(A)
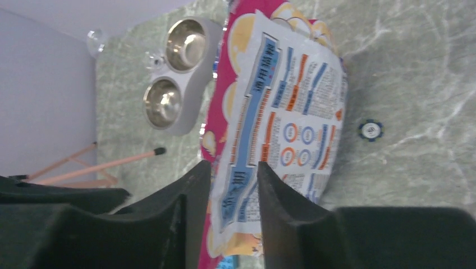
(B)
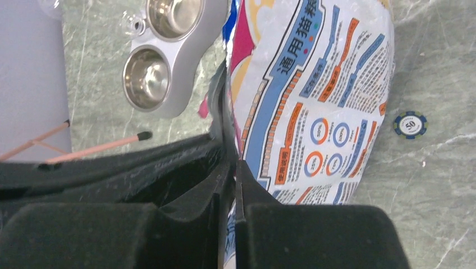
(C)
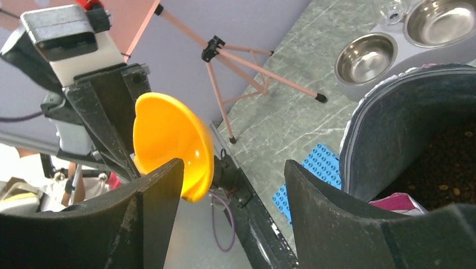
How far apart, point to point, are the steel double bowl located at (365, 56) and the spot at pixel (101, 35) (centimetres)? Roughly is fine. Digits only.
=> 56
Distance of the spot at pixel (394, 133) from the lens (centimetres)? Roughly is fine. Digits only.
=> 28
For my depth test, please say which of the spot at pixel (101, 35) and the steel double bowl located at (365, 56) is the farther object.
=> steel double bowl located at (365, 56)
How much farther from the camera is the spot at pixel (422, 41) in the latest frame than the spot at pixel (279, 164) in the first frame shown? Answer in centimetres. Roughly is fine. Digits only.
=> 19
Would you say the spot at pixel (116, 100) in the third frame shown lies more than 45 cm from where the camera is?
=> No.
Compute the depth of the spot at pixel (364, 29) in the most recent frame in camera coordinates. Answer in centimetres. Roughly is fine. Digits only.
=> 63
